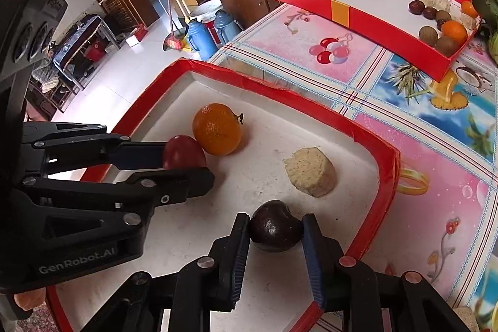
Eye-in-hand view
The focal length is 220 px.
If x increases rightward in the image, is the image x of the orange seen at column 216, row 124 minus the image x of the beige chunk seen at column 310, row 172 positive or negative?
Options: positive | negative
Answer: negative
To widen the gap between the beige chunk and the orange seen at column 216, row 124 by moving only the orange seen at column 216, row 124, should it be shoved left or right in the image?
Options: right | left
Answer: left
